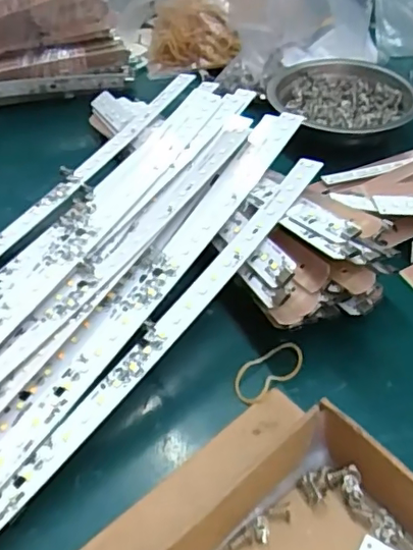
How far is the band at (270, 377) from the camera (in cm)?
30.2
